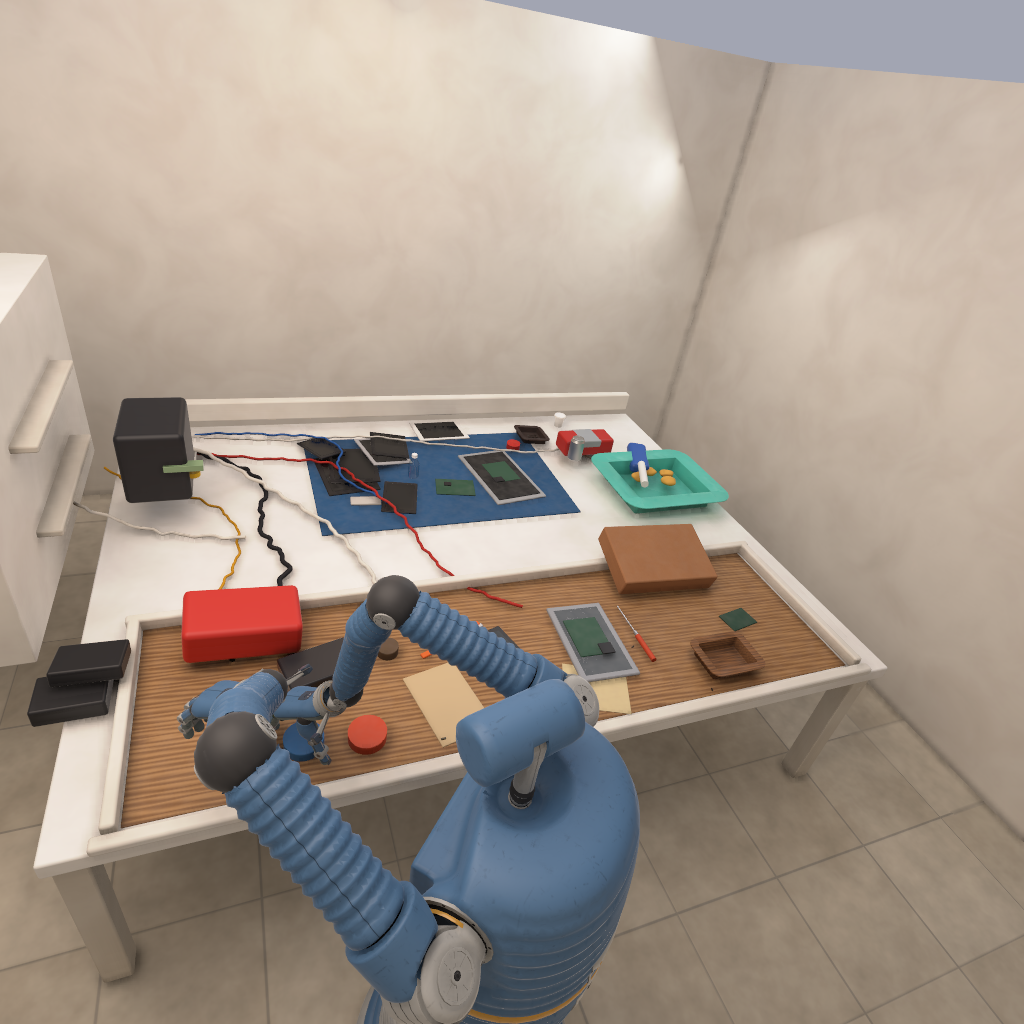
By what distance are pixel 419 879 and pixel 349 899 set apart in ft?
0.74

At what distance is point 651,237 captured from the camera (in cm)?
402.7

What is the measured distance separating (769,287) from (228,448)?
3.10m

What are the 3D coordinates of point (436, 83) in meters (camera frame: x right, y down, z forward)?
(-0.367, -2.085, 3.169)

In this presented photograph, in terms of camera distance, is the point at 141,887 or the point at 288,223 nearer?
the point at 141,887

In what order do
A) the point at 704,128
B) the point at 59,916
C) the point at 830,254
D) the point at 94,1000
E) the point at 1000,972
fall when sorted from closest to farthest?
1. the point at 94,1000
2. the point at 59,916
3. the point at 1000,972
4. the point at 830,254
5. the point at 704,128

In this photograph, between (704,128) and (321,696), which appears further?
(704,128)

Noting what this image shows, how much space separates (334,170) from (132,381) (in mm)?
1536

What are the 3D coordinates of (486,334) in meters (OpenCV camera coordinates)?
(-0.157, -1.096, 4.019)

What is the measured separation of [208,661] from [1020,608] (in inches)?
122.49

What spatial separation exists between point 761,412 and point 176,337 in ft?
10.94

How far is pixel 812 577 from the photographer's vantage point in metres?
3.69

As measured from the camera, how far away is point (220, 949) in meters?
2.01

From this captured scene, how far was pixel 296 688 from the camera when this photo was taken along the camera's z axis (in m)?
1.74

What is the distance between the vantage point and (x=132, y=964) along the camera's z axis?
191.4cm

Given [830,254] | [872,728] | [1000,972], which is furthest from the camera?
[830,254]

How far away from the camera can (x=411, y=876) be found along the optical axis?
1.11 metres

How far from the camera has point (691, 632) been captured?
244.8cm

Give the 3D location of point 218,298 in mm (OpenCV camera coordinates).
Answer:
(-1525, -1109, 3383)

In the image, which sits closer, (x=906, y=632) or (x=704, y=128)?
(x=906, y=632)

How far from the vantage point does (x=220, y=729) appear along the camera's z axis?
906mm

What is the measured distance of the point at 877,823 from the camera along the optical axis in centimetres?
272.1

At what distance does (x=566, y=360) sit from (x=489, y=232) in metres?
1.00
